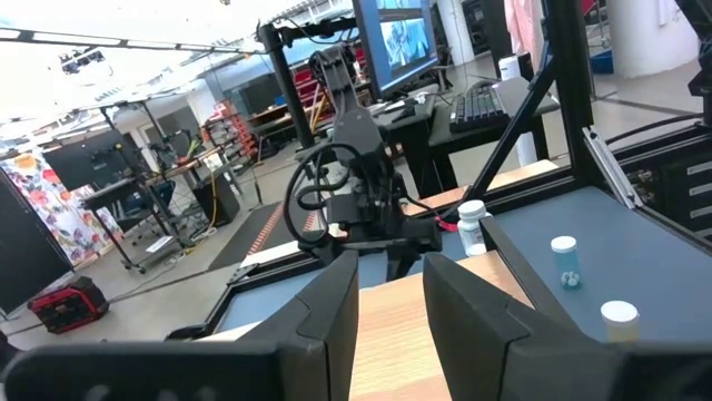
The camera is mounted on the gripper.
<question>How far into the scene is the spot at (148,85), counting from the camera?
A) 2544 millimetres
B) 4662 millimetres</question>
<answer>B)</answer>
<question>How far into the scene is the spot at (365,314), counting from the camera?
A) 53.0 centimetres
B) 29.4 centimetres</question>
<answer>B)</answer>
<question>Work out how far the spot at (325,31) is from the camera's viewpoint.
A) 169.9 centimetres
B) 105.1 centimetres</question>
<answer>B)</answer>
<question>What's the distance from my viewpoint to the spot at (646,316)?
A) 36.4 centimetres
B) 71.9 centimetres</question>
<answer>A)</answer>
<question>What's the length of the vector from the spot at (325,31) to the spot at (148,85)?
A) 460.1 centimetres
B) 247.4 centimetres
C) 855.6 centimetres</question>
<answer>A)</answer>
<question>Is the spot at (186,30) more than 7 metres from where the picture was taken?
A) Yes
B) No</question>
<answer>B)</answer>
